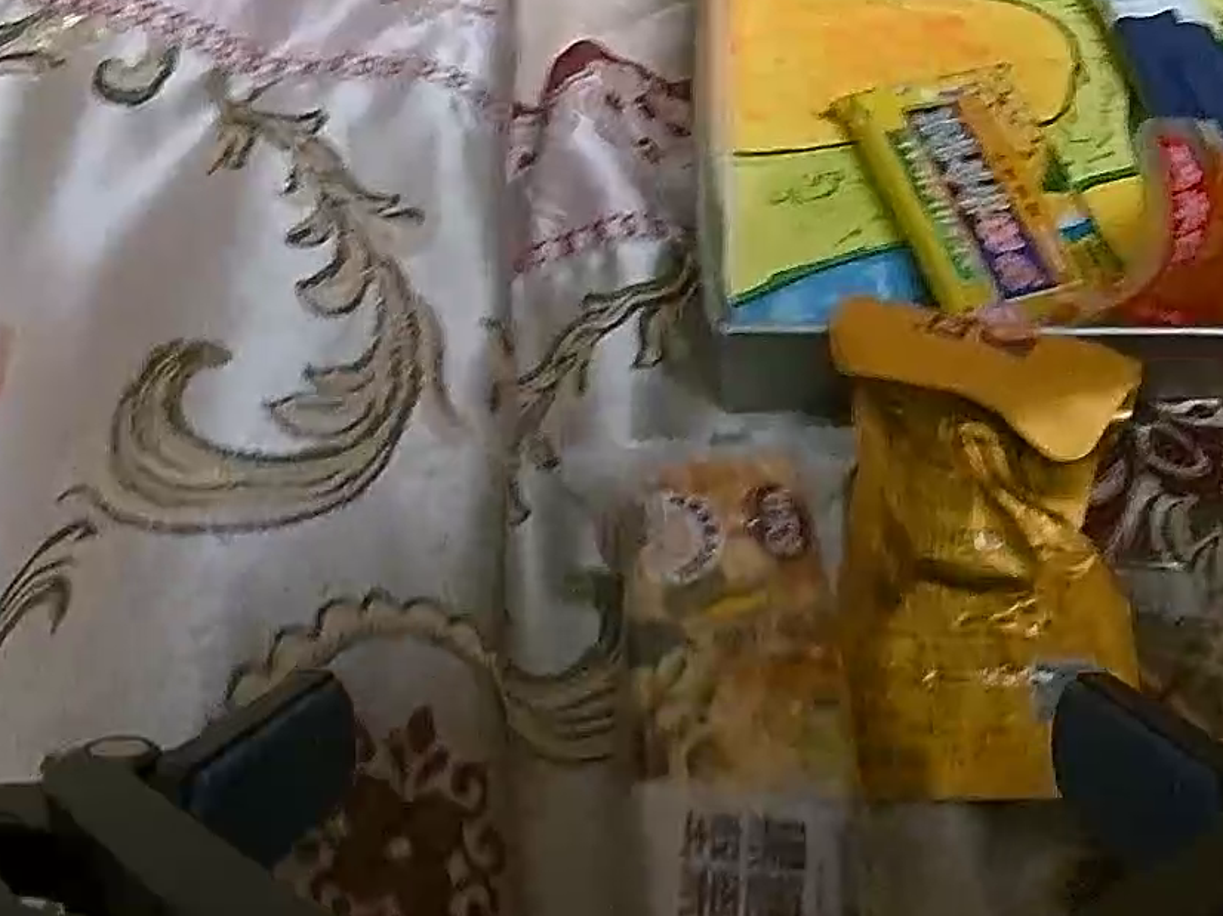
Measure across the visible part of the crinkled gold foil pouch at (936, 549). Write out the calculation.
Real span ≈ 5.0 cm
Endpoints: (846, 549), (1094, 549)
Span in the image = 1094 - 846 = 248 px
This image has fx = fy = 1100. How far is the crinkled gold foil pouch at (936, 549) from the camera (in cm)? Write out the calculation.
Distance = focal length · real span / span in the image = 1100 · 5.0 / 248 = 22.2 cm
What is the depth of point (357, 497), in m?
0.19
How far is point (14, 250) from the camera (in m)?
0.23
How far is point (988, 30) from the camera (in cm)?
34.2
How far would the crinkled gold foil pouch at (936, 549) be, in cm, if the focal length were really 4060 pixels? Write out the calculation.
Distance = focal length · real span / span in the image = 4060 · 5.0 / 248 = 81.9 cm
